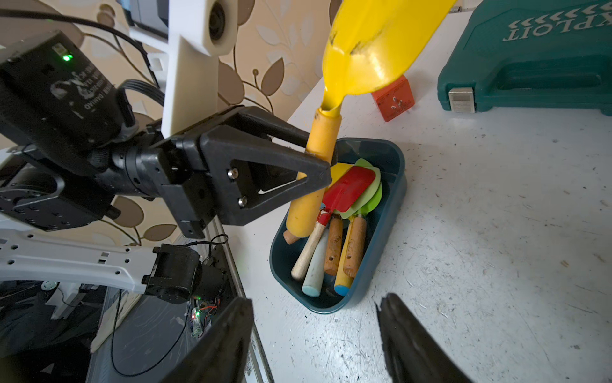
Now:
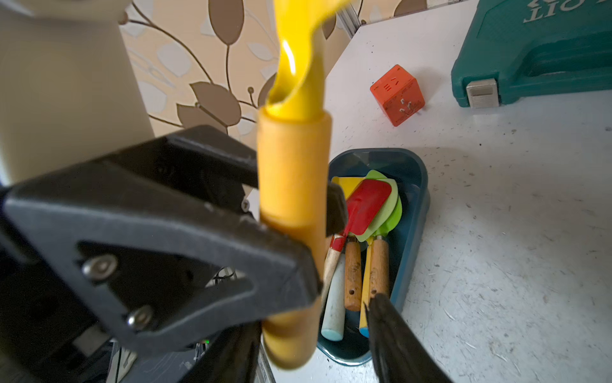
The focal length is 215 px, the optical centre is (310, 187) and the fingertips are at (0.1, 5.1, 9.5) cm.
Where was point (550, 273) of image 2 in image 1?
[491, 252]
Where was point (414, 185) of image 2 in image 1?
[394, 175]
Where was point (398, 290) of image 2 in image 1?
[368, 259]
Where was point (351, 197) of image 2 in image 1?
[339, 180]
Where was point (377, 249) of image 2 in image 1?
[357, 224]
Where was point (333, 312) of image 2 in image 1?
[313, 273]
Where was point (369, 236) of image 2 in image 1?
[351, 214]
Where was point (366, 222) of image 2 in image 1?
[350, 202]
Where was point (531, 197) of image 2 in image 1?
[487, 192]
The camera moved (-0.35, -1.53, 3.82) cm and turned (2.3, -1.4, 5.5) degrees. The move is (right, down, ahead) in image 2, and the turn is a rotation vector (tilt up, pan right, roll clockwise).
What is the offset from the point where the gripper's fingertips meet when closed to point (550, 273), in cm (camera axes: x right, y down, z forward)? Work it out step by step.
In image 1: (491, 252)
Lens distortion: small
Corrected for the turn = (491, 252) rotated by (-2.3, 1.4, -5.5) degrees = (508, 244)
Disparity in x = 508 - 550 = -42 px
Pixels from centre = 508 - 310 = 198 px
Depth = (focal length · move right - pixels from centre · move ahead) / disparity = (215 · (-0.35) - 198 · 3.82) / (-42) = (-75.25 - 756.36) / (-42) = -831.61 / (-42) = 19.8 cm
Right of the camera ≈ 22.2 cm
Down from the camera ≈ 7.5 cm
Offset = (right, down, depth) - fingertips = (22.2, 7.5, 19.8) - (0.1, 5.1, 9.5) = (22.1, 2.4, 10.3) cm
Between the fingers? no
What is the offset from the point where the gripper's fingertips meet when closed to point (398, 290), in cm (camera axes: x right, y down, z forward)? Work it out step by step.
In image 1: (368, 259)
Lens distortion: small
Corrected for the turn = (368, 259) rotated by (-2.3, 1.4, -5.5) degrees = (382, 263)
Disparity in y = 263 - 290 = -27 px
Pixels from centre = 263 - 187 = 76 px
Depth = (focal length · move down - pixels from centre · move ahead) / disparity = (215 · (-1.53) - 76 · 3.82) / (-27) = (-328.95 - 290.32) / (-27) = -619.27 / (-27) = 22.9 cm
Right of the camera ≈ 9.3 cm
Down from the camera ≈ 10.3 cm
Offset = (right, down, depth) - fingertips = (9.3, 10.3, 22.9) - (0.1, 5.1, 9.5) = (9.2, 5.2, 13.4) cm
Between the fingers? no
